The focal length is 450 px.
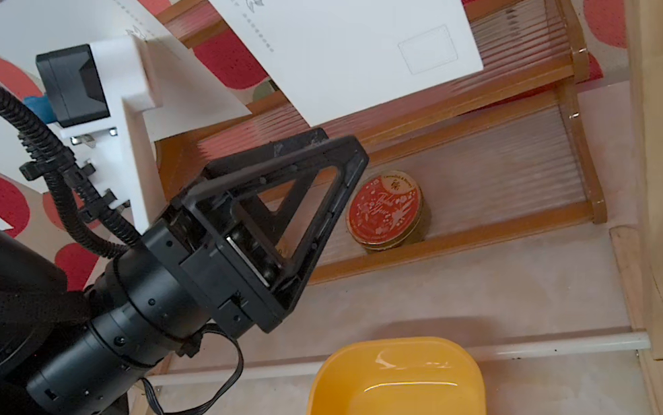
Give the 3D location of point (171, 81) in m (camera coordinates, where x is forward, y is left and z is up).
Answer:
(0.235, 0.080, 0.057)

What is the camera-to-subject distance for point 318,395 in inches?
16.53

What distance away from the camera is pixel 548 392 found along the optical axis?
381 mm

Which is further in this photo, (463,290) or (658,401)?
(463,290)

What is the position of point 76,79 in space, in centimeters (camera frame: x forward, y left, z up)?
(20.9, 11.3, 5.1)

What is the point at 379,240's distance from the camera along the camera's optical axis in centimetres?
52.9

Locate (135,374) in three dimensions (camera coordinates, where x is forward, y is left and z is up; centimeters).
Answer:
(21.7, 9.7, -7.8)

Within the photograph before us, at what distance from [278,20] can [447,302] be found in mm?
360

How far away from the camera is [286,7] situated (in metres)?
0.20

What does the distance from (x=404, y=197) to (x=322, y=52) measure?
348 mm

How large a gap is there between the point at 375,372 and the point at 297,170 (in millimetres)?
309

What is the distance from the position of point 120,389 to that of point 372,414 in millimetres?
285

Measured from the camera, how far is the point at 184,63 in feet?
0.75

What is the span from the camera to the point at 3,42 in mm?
230

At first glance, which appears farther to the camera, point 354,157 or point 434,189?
point 434,189

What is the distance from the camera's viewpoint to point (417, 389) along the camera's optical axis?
431 mm

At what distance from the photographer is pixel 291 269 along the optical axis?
0.20m

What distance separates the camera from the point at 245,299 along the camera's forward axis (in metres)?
0.20

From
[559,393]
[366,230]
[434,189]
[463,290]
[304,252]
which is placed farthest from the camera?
[434,189]

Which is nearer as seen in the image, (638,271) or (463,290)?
(638,271)

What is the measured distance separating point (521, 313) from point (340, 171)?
313 mm

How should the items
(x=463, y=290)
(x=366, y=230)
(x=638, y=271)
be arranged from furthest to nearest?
(x=366, y=230) → (x=463, y=290) → (x=638, y=271)

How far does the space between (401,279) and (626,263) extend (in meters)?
0.22
